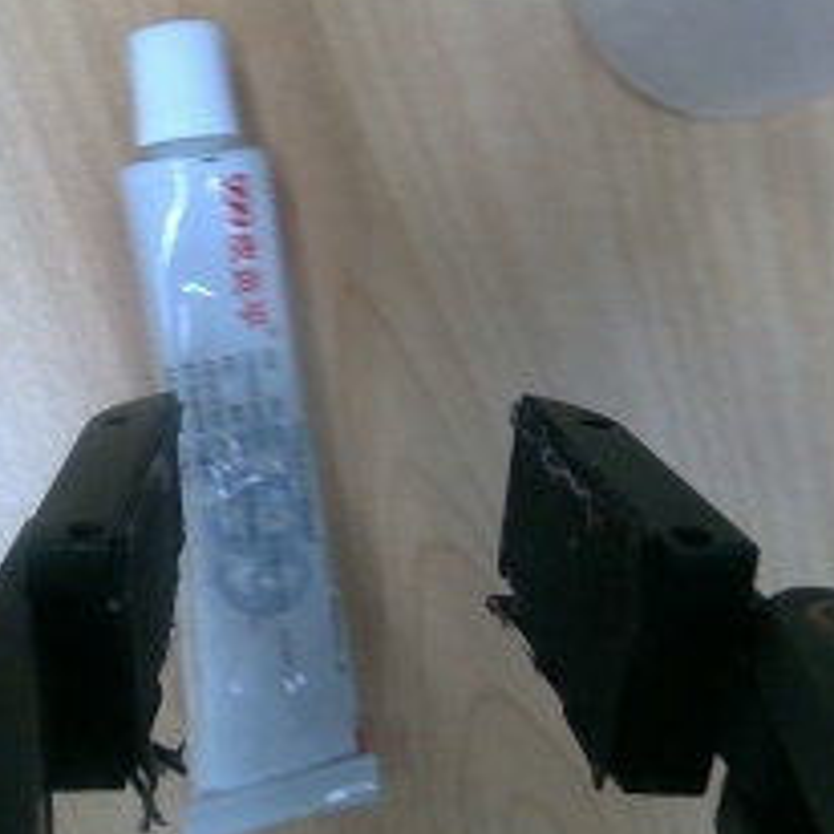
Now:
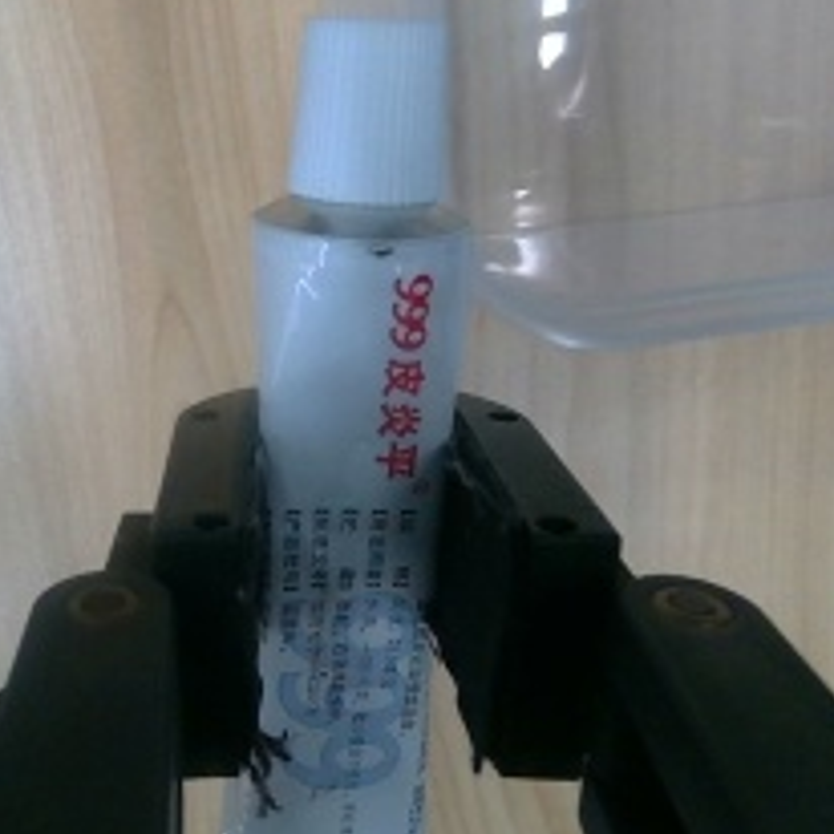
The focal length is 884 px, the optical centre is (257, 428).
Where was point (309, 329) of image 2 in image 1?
moved
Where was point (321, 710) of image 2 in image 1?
moved
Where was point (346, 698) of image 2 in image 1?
moved
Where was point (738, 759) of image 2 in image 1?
on the gripper
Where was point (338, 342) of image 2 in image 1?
moved
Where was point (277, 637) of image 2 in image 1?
moved
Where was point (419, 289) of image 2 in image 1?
moved
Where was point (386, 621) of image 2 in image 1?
moved
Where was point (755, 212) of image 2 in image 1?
out of view
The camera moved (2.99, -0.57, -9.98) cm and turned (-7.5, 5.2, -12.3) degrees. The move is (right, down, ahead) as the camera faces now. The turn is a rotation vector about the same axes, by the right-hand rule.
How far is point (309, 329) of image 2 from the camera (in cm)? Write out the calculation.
Same point in image 1: it moved, so can't triangulate
Depth by eye ≈ 8.6 cm
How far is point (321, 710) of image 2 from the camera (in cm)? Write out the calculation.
Same point in image 1: it moved, so can't triangulate
Depth by eye ≈ 9.5 cm
